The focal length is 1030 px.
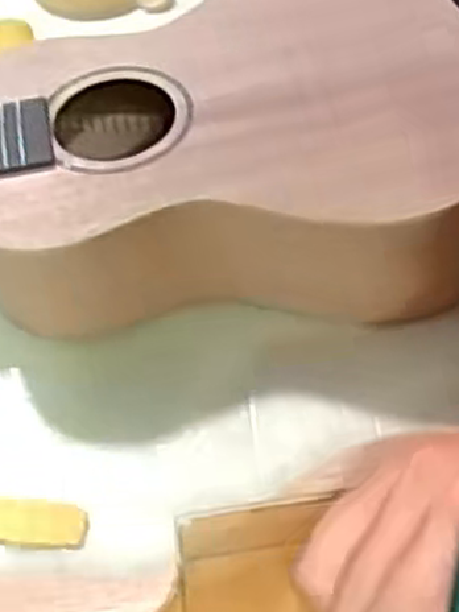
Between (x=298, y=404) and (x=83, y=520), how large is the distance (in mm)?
105

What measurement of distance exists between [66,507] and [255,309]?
126 mm

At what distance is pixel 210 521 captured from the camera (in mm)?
362

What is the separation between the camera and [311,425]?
0.47 meters

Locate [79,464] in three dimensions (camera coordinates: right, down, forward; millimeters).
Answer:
(-64, 68, 463)

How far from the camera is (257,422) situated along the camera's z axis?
469 mm

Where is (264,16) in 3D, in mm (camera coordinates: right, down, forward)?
(18, -153, 536)

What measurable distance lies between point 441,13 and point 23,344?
270 mm

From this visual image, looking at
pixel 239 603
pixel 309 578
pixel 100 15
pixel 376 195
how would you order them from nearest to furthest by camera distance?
pixel 309 578 < pixel 239 603 < pixel 376 195 < pixel 100 15

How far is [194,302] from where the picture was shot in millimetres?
503

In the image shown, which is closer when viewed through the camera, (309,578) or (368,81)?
(309,578)

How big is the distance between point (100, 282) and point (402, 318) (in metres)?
0.14

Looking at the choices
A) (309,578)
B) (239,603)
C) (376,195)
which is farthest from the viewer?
(376,195)

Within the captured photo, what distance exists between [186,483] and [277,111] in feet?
0.59

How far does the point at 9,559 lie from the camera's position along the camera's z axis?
1.456 feet

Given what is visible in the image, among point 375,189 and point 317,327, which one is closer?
point 375,189

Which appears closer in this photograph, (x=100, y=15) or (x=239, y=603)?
(x=239, y=603)

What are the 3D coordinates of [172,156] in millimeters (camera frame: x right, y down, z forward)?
(-26, -70, 480)

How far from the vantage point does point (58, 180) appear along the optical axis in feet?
1.58

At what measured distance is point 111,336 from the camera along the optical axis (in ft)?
1.66

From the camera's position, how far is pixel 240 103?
0.50 meters

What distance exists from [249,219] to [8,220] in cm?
10.7

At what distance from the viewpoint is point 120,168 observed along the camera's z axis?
18.99 inches
